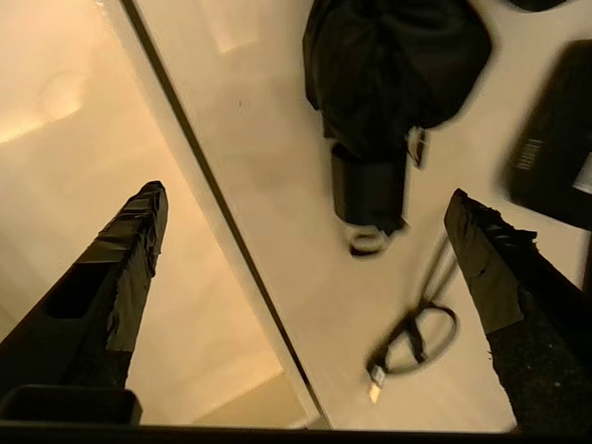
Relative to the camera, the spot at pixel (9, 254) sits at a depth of 11.2 inches.
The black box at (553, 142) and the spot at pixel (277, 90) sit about 8.0 inches from each other.
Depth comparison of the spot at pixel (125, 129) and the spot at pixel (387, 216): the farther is the spot at pixel (125, 129).
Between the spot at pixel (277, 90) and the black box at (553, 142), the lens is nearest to the spot at pixel (277, 90).
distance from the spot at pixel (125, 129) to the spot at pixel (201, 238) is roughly 4.5 inches
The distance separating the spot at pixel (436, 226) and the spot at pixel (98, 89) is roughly 9.7 inches.
